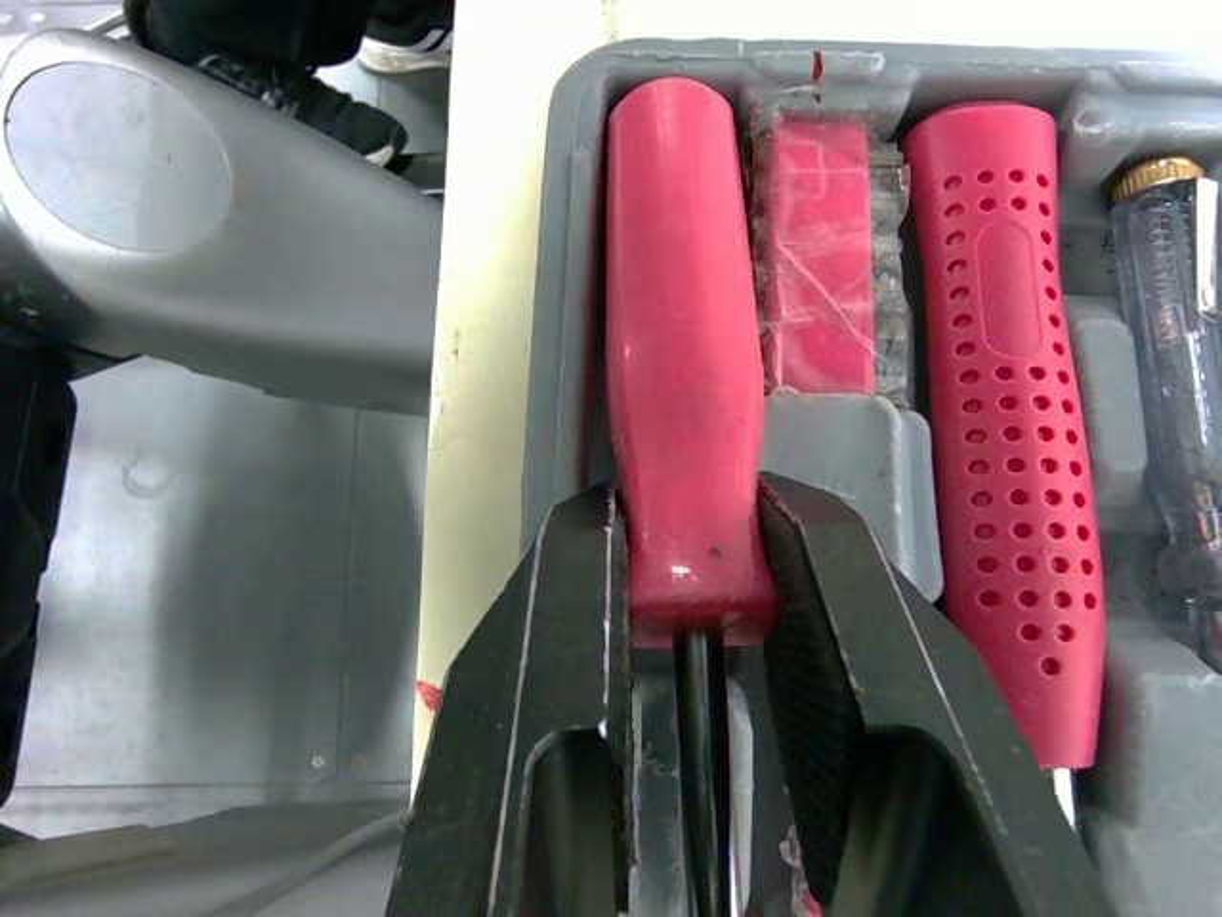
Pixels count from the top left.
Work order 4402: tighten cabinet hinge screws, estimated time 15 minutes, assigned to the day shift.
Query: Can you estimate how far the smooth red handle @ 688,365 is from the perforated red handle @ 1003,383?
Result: 49 millimetres.
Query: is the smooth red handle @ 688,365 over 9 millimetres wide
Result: Yes.
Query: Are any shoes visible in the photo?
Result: Yes, dark shoes can be seen near the top left.
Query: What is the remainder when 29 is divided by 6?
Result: 5
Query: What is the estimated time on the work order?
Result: 15 minutes
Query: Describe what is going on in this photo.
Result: A black gripper is positioned around a smooth red tool handle in a grey molded tray on a pale table. Other tools lie in the tray to the right, and part of a grey machine and someone's shoes can be seen at the left.
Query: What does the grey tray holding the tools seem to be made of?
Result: It seems to be made of molded plastic.
